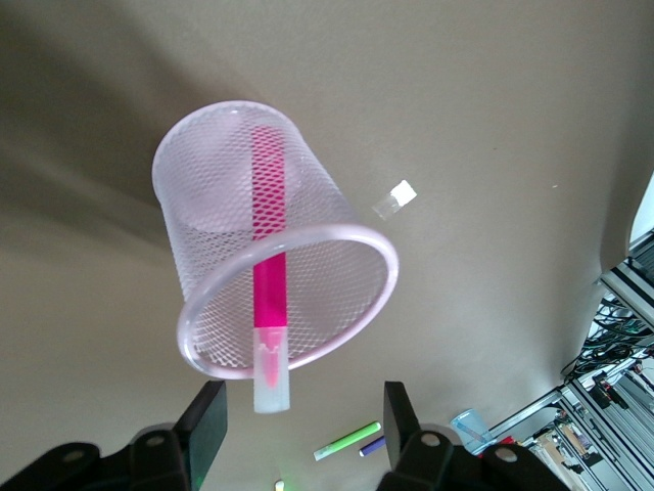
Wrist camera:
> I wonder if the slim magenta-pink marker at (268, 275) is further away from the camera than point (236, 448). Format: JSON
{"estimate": false}
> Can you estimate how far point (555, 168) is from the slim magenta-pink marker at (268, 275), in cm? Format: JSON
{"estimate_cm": 30.5}
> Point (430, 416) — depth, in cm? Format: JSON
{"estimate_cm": 94.8}
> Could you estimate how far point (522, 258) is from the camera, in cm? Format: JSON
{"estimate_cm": 47.5}
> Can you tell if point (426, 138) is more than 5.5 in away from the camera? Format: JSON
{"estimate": true}
